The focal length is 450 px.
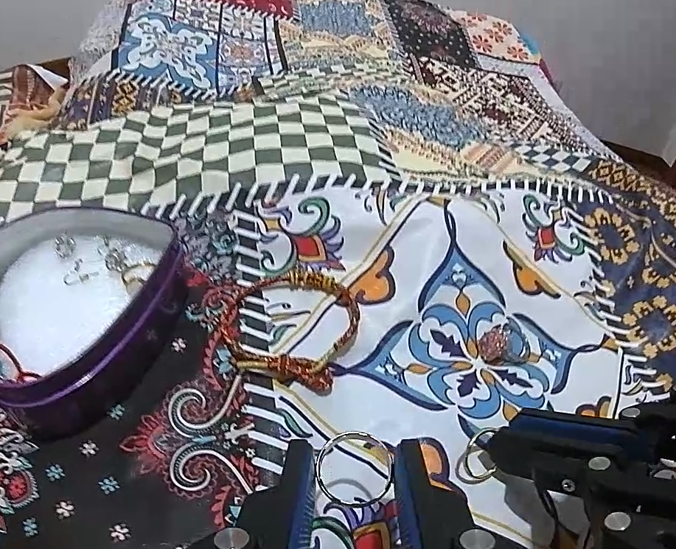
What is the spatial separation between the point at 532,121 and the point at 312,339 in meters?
0.53

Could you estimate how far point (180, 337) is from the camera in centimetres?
18.1

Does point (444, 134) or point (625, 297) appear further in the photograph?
point (444, 134)

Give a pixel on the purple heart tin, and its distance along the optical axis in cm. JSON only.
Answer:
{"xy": [75, 323], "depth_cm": 15.4}

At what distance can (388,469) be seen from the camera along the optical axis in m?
0.15

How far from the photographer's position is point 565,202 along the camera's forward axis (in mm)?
264

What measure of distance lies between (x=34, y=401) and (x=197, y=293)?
91 mm

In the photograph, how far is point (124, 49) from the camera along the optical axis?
435mm

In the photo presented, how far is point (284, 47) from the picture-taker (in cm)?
54.7

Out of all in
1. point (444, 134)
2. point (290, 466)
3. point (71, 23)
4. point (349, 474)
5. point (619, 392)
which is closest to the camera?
point (290, 466)

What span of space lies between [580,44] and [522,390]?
5.956 feet

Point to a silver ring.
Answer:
(353,465)

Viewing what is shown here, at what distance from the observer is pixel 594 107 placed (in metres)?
1.68

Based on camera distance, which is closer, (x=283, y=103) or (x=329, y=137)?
(x=329, y=137)

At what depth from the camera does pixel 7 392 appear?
12.0 cm

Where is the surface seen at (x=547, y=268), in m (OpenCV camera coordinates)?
(0.117, -0.006, 0.235)

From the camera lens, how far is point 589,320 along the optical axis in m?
0.23

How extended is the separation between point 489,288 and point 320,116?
151 mm

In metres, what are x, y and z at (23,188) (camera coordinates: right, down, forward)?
(-0.183, -0.057, 0.215)

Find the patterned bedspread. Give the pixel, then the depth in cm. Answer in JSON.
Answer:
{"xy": [503, 250], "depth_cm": 22.8}
